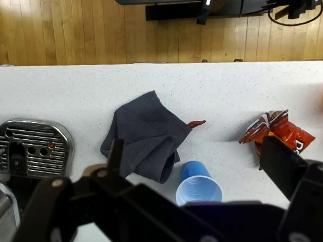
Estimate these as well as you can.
What distance separates the tabletop at x=61, y=84 from the rumpled grey cloth at x=149, y=125?
228 millimetres
Compute the depth of the point at x=6, y=104 in camera coordinates.
595 millimetres
I need to know if the point at x=184, y=161 is closer than 400 millimetres to the camera.
No
What's the camera depth reading for the crumpled red snack bag at x=286, y=132?
518 millimetres
Is the rumpled grey cloth at x=149, y=125 less than 1000 millimetres from the camera?
Yes
